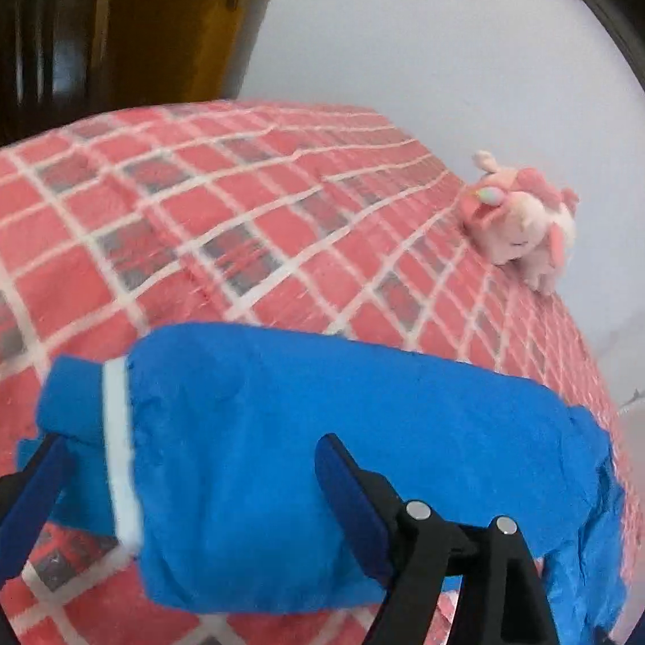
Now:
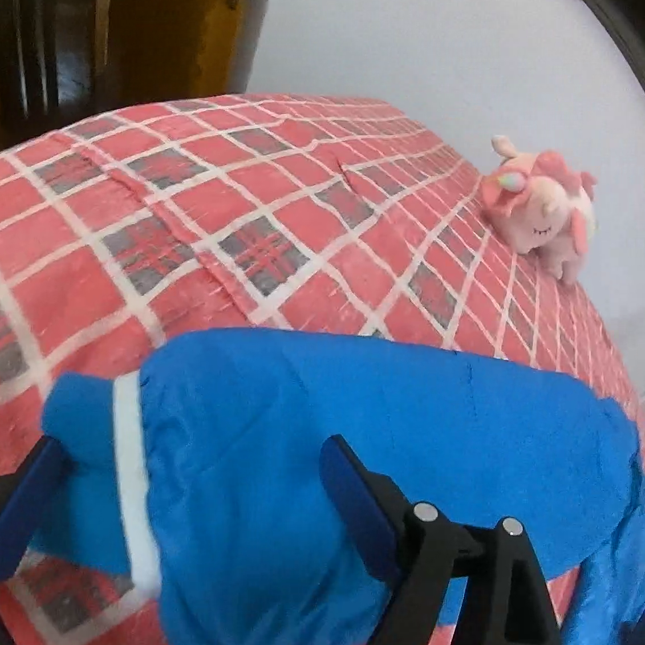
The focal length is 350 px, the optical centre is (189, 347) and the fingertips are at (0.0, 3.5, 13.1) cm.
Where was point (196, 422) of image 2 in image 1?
[173, 401]
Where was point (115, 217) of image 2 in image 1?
[108, 219]
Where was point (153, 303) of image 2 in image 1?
[139, 299]
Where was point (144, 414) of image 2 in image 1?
[130, 393]
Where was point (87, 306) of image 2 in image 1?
[81, 299]
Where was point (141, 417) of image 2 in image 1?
[128, 396]
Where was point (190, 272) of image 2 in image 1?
[174, 272]
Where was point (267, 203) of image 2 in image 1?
[249, 210]
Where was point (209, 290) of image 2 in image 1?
[190, 289]
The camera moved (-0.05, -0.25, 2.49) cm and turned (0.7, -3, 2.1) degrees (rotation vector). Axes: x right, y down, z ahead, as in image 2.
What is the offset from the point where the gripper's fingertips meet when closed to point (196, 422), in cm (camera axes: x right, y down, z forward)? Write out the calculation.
Same point in image 1: (173, 401)
Lens distortion: too large to triangulate
Depth by eye ≈ 13.1 cm
Right of the camera = (x − centre x) × depth / focal length = (196 − 189) × 13.1 / 350 = 0.3 cm
Down from the camera = (y − centre y) × depth / focal length = (422 − 347) × 13.1 / 350 = 2.8 cm
From the fingertips = (right, down, depth) − fingertips = (0.3, 2.8, 13.1) − (0.0, 3.5, 13.1) = (0.3, -0.7, 0.0) cm
Would closing now pinch that exact spot? yes
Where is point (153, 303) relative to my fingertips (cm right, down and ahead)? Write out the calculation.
Same point in image 1: (139, 299)
Lens distortion: small
With the camera's turn undone = (139, 299) rotated by (-0.7, 3, -2.1) degrees = (156, 305)
Shift in x = 156 − 153 = 3 px, too small to triangulate
Depth by eye ≈ 18.5 cm
Right of the camera = (x − centre x) × depth / focal length = (153 − 189) × 18.5 / 350 = -1.9 cm
Down from the camera = (y − centre y) × depth / focal length = (303 − 347) × 18.5 / 350 = -2.3 cm
From the fingertips = (right, down, depth) − fingertips = (-1.9, -2.3, 18.5) − (0.0, 3.5, 13.1) = (-1.9, -5.8, 5.4) cm
Would closing now pinch that exact spot? no
